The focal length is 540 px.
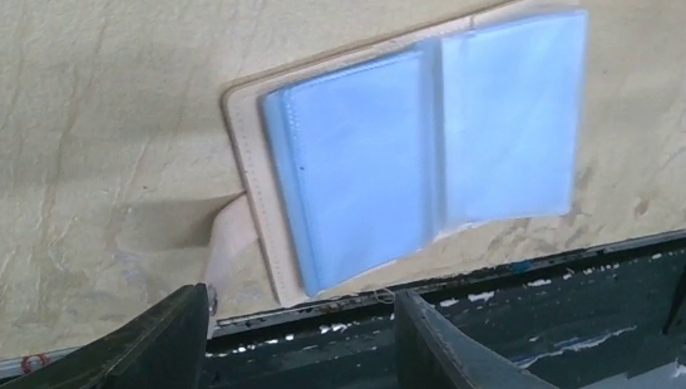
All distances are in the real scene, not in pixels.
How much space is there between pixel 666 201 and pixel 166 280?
31.7cm

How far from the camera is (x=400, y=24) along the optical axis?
0.669 ft

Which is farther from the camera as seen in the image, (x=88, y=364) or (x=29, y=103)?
(x=29, y=103)

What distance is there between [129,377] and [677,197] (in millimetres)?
374

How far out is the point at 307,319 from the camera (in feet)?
0.825

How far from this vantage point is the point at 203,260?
0.689 ft

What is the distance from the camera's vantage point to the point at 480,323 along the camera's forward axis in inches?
12.33

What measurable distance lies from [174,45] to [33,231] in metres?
0.077

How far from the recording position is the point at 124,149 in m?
0.176

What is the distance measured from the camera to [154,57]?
0.167 meters

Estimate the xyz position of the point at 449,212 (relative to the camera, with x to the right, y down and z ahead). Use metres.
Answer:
(0.050, 0.009, 0.256)

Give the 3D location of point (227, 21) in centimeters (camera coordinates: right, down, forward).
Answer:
(-3.7, -5.5, 17.3)

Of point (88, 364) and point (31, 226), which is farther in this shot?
point (31, 226)

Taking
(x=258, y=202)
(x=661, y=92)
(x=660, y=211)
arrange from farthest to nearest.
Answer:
(x=660, y=211) → (x=661, y=92) → (x=258, y=202)

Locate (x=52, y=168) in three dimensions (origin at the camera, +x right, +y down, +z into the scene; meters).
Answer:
(-0.092, -0.008, 0.168)

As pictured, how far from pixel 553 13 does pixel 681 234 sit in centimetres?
23.9

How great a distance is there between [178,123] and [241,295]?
3.24 inches

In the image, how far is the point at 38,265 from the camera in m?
0.179

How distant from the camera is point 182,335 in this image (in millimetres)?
116

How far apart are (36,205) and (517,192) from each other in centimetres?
21.2

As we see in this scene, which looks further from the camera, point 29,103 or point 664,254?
point 664,254

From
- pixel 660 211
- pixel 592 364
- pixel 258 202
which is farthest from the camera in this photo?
pixel 592 364

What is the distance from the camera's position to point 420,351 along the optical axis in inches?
4.21
